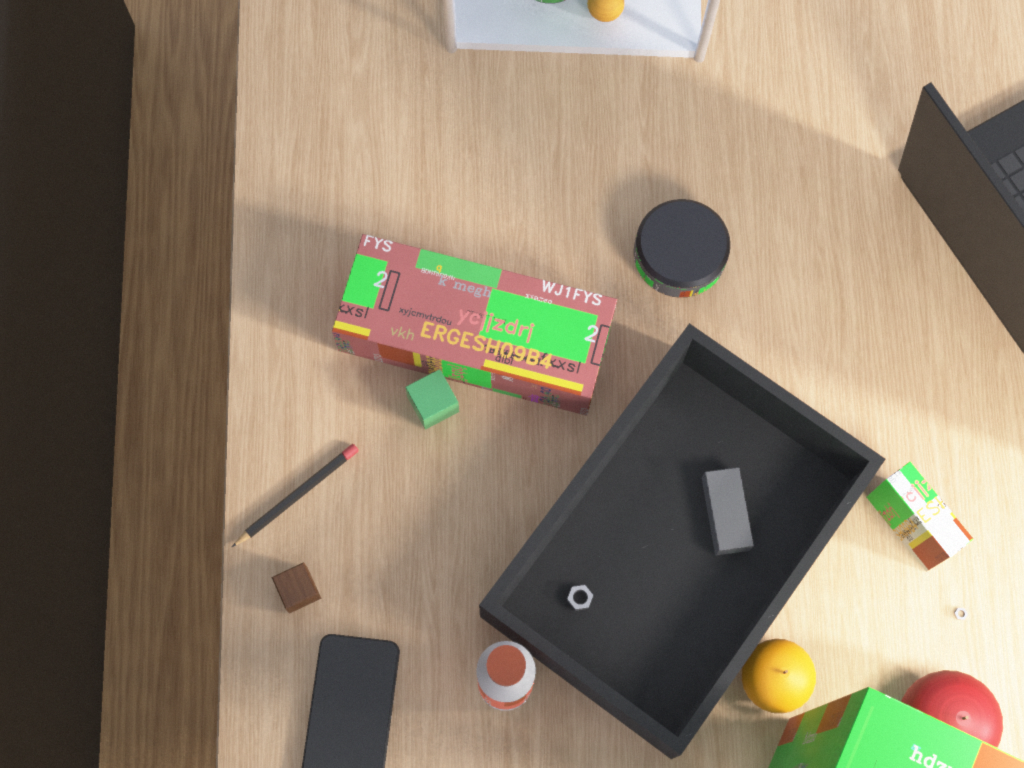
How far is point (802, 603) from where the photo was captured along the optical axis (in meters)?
1.36

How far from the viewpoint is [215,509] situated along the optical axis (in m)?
2.04

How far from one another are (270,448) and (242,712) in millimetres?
229

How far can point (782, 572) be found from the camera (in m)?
1.37

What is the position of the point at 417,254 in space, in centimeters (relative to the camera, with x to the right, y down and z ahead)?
(-8.3, -11.3, 138.4)

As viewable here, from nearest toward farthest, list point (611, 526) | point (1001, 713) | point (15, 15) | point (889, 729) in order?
point (889, 729)
point (1001, 713)
point (611, 526)
point (15, 15)

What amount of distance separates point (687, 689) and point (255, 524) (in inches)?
15.59

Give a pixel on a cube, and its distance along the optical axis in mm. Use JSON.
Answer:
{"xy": [432, 399], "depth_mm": 1375}

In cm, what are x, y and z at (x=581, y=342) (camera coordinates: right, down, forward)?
(6.0, -3.6, 136.3)

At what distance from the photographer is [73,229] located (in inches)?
73.77

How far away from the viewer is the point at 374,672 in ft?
4.38

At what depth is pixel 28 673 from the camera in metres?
1.66

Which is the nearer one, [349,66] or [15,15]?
[349,66]

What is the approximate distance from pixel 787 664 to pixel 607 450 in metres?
0.23

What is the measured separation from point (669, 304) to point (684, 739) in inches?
15.64

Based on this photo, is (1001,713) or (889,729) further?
(1001,713)

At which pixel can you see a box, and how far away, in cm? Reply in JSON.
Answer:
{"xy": [474, 324], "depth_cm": 136.6}

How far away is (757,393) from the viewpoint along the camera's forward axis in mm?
1360

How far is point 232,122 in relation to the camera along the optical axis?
7.181 ft
